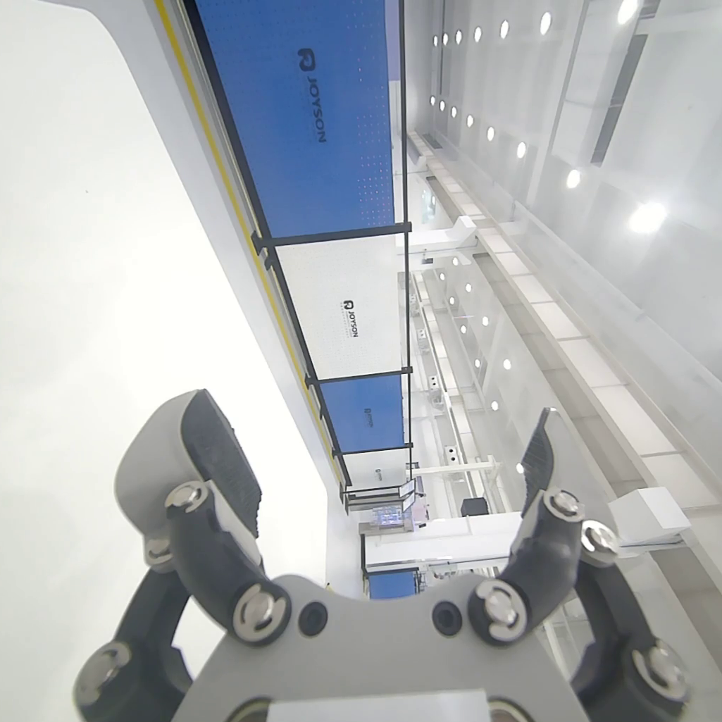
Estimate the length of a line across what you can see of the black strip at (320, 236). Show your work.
Real span ≈ 89.2 cm
Opposite edges: (262, 243), (411, 226)
Apparent span = √((411 − 262)² + (243 − 226)²) = 150 px
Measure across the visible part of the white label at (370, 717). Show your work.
Real span ≈ 3.4 cm
Opposite edges: (268, 717), (489, 717)
Apparent span = 489 − 268 = 221 px
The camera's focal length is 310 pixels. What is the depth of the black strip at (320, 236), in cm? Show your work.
Depth = focal length × real span ÷ apparent span = 310 × 89.2 ÷ 150 = 184.3 cm
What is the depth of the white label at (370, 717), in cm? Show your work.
Depth = focal length × real span ÷ apparent span = 310 × 3.4 ÷ 221 = 4.8 cm
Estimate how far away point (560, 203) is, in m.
4.24
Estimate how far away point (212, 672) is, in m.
0.05
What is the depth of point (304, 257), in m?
1.91
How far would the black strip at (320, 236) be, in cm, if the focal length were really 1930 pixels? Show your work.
Depth = focal length × real span ÷ apparent span = 1930 × 89.2 ÷ 150 = 1147.7 cm
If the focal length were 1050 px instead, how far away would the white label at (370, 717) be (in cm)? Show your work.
Depth = focal length × real span ÷ apparent span = 1050 × 3.4 ÷ 221 = 16.2 cm
